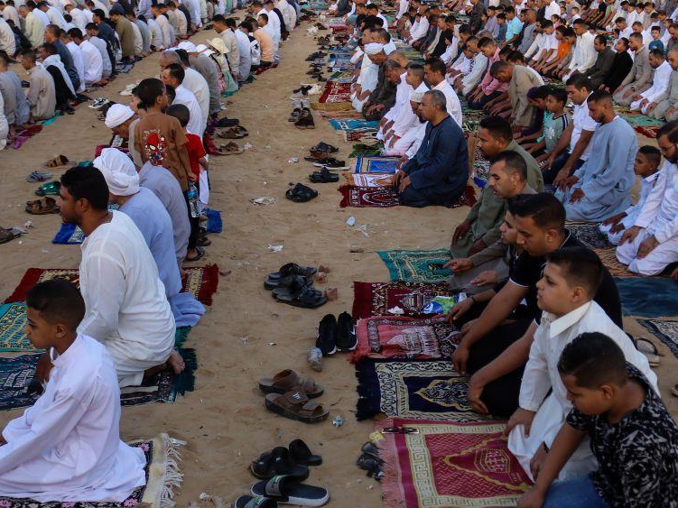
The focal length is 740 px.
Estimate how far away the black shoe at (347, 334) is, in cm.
492.6
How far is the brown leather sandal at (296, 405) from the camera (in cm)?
416.8
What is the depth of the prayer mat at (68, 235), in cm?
660.9
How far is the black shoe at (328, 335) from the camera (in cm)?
490.6
